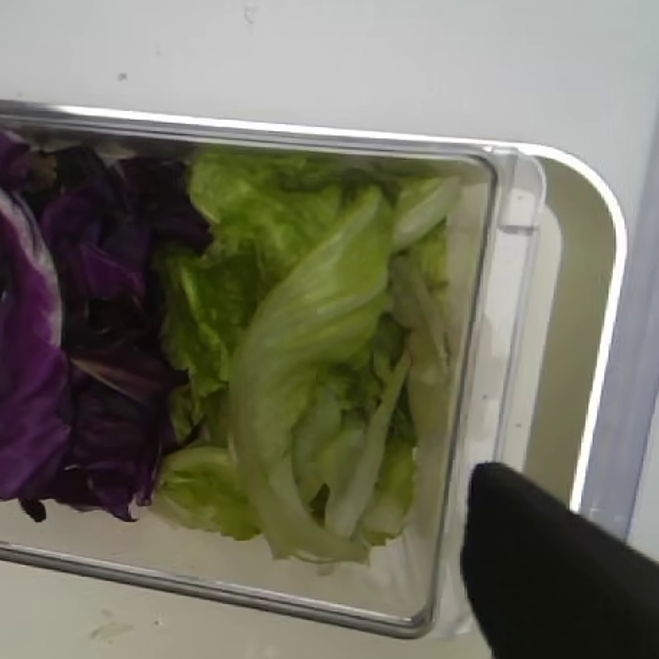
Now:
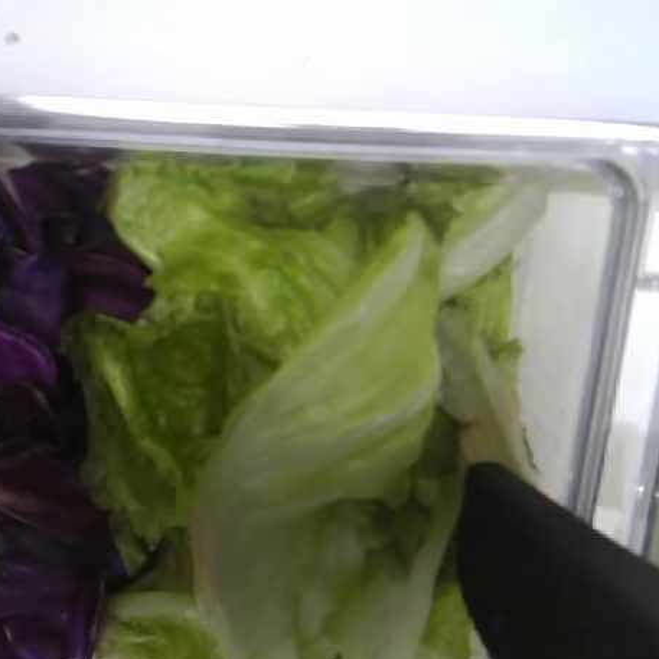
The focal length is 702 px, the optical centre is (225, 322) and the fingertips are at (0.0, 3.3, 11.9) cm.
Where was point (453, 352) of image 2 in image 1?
[403, 283]
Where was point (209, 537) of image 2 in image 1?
[241, 383]
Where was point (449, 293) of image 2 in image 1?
[401, 245]
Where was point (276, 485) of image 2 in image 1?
[284, 342]
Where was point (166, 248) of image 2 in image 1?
[224, 207]
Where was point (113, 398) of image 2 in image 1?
[185, 297]
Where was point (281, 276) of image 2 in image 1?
[295, 228]
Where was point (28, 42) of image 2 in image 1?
[132, 79]
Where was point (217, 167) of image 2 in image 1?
[255, 158]
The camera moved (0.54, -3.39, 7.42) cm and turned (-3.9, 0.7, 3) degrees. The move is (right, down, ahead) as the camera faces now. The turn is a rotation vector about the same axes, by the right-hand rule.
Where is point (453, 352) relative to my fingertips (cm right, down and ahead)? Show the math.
Match in image 1: (403, 283)
Lens distortion: small
Corrected for the turn = (403, 283) rotated by (3.9, -0.7, -3) degrees = (391, 226)
Disparity in y = 226 - 352 = -126 px
Pixels from centre = 226 - 322 = -96 px
Depth = (focal length * move down - pixels from centre * move ahead) / disparity = (702 * (-3.39) - (-96) * 7.42) / (-126) = (-2379.78 - (-712.32)) / (-126) = -1667.46 / (-126) = 13.2 cm
Right of the camera = (x - centre x) * depth / focal length = (453 - 225) * 13.2 / 702 = 4.3 cm
Down from the camera = (y - centre y) * depth / focal length = (352 - 322) * 13.2 / 702 = 0.6 cm
Offset = (right, down, depth) - fingertips = (4.3, 0.6, 13.2) - (0.0, 3.3, 11.9) = (4.3, -2.7, 1.3) cm
Between the fingers? no
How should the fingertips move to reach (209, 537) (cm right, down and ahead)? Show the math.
Match in image 1: (241, 383)
Lens distortion: small
Corrected for the turn = (241, 383) rotated by (3.9, -0.7, -3) degrees = (234, 334)
Disparity in y = 334 - 537 = -203 px
Pixels from centre = 334 - 322 = 12 px
Depth = (focal length * move down - pixels from centre * move ahead) / disparity = (702 * (-3.39) - 12 * 7.42) / (-203) = (-2379.78 - 89.04) / (-203) = -2468.82 / (-203) = 12.2 cm
Right of the camera = (x - centre x) * depth / focal length = (209 - 225) * 12.2 / 702 = -0.3 cm
Down from the camera = (y - centre y) * depth / focal length = (537 - 322) * 12.2 / 702 = 3.7 cm
Offset = (right, down, depth) - fingertips = (-0.3, 3.7, 12.2) - (0.0, 3.3, 11.9) = (-0.3, 0.4, 0.3) cm
Between the fingers? yes
